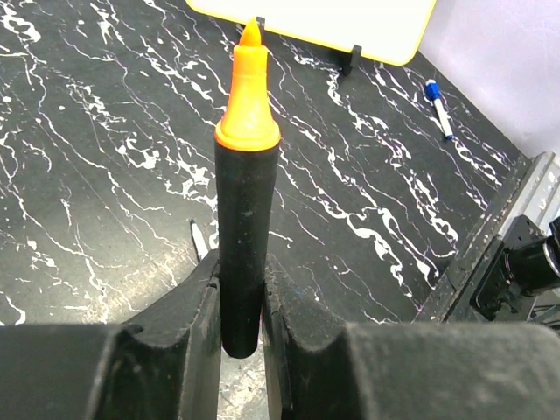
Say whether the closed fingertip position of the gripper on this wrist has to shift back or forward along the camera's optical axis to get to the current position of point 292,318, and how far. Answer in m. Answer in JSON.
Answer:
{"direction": "back", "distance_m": 0.066}

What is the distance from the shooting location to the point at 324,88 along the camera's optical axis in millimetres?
536

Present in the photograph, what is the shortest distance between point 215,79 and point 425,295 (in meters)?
0.36

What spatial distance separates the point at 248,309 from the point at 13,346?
0.289 feet

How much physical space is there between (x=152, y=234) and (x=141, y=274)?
3.9 centimetres

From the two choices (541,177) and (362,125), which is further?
(541,177)

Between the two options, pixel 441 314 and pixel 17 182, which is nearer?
pixel 17 182

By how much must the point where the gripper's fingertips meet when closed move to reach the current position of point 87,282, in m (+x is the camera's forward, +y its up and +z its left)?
(0.159, -0.042, 0.149)

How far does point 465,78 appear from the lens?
691mm

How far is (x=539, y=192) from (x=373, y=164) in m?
0.32

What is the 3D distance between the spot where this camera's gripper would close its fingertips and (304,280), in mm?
256

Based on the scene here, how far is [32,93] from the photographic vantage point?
0.36 meters

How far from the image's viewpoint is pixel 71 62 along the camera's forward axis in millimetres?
389

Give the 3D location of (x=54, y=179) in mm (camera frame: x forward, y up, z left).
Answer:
(331, 28, 207)

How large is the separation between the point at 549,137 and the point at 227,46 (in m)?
0.57

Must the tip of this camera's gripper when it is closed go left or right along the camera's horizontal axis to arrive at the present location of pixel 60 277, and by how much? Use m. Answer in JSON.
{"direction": "left", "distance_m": 0.168}

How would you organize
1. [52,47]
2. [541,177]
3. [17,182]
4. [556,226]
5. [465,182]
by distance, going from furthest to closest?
[541,177] → [465,182] → [556,226] → [52,47] → [17,182]

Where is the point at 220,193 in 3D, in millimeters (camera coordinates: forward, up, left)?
(96, 4, 15)

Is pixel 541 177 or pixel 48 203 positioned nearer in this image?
pixel 48 203

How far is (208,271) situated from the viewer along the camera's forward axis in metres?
0.12

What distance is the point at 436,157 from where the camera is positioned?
0.57 m

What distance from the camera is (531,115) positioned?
0.68m

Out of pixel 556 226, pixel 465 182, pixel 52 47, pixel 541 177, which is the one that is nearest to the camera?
pixel 52 47

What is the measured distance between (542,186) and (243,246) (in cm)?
69.9

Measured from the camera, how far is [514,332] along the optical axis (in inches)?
1.42

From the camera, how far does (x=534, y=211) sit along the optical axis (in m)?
0.61

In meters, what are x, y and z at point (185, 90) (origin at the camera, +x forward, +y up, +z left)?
(0.436, 0.140, 0.112)
